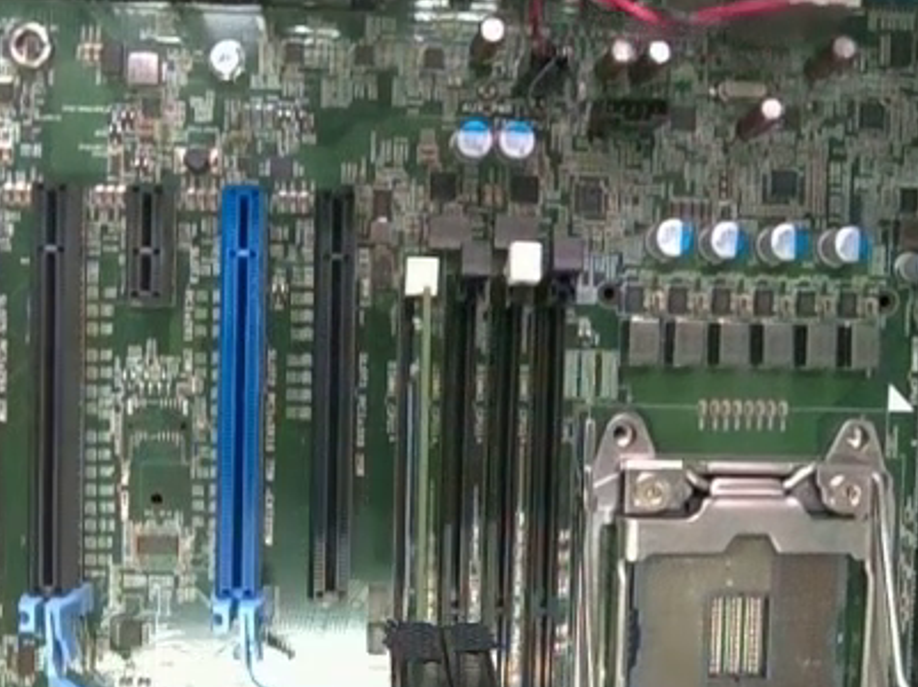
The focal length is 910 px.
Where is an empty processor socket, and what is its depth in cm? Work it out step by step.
Position in the image: (738, 603)
Opposite edges: (583, 597), (888, 606)
Apparent span = √((888 − 583)² + (606 − 597)²) = 305 px
Actual span ≈ 7.3 cm
Distance from the camera = focal length × actual span / apparent span = 910 × 7.3 / 305 = 21.8 cm
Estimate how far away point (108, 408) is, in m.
0.205
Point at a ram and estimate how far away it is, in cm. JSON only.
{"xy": [420, 454], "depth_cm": 20.7}
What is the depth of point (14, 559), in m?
0.204
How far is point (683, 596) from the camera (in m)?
0.209
